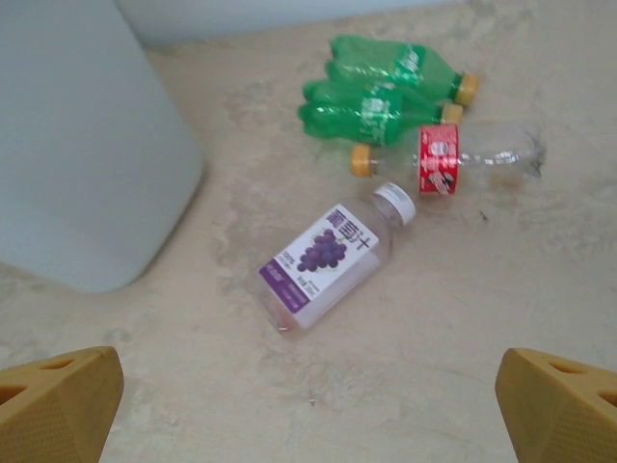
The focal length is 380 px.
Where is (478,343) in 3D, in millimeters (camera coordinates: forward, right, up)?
(294, 134, -89)

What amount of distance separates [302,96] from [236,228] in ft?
0.628

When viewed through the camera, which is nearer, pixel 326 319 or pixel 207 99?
pixel 326 319

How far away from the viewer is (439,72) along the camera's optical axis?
1.273 ft

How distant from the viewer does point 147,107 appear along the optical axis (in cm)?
32.3

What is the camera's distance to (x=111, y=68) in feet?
0.926

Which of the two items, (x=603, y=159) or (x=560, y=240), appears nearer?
(x=560, y=240)

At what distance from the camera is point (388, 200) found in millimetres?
327

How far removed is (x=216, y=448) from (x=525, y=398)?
0.284 meters

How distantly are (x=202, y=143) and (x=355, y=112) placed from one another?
7.97 inches

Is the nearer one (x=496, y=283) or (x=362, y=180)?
(x=496, y=283)

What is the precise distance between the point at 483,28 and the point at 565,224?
275 mm

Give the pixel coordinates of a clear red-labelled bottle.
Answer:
(463,159)

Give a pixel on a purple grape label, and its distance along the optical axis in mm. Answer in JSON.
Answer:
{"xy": [333, 256], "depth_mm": 313}

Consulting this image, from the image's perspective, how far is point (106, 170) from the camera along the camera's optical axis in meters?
0.297

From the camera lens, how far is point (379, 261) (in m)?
0.325

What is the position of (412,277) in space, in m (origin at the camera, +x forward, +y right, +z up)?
(0.331, 0.092, -0.042)

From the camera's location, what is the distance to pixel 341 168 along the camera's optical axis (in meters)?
0.405

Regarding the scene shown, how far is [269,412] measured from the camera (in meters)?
0.304
